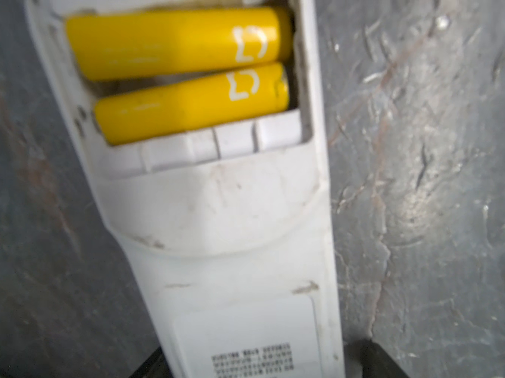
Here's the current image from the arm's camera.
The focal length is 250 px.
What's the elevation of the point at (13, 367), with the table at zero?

0.0 centimetres

